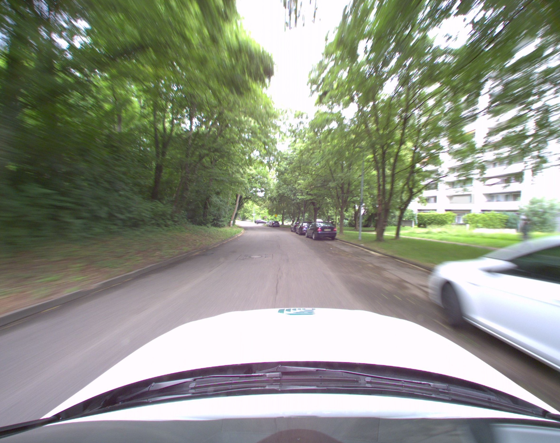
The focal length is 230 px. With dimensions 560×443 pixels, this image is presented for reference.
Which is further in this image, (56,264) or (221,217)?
(221,217)

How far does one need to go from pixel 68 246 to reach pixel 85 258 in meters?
0.73

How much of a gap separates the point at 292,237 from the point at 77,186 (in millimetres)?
14548

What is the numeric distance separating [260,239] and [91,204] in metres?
12.3

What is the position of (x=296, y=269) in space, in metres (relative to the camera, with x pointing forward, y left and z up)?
(7.06, -0.54, -1.45)

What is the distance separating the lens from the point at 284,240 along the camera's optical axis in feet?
57.4

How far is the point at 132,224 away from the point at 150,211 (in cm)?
132

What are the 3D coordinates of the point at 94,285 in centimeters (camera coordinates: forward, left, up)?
(553, 417, -143)

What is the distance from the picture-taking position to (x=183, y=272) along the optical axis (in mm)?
7213

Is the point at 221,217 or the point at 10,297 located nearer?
the point at 10,297

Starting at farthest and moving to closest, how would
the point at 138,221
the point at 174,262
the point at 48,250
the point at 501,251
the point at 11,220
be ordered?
the point at 138,221 > the point at 174,262 > the point at 48,250 > the point at 11,220 > the point at 501,251

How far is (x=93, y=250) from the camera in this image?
747 centimetres

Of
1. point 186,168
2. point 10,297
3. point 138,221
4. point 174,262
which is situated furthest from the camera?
point 186,168

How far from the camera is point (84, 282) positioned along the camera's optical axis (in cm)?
554

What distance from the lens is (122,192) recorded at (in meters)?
12.6

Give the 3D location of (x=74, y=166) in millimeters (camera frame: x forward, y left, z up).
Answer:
(10805, 9016, 2422)

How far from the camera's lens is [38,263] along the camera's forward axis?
5.72m

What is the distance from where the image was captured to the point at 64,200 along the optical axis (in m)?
7.54

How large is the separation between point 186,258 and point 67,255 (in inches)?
158

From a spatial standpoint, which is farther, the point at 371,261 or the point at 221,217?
the point at 221,217

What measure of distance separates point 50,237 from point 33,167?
2495mm

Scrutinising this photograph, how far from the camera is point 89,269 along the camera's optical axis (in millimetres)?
6317

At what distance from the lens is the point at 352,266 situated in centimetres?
728
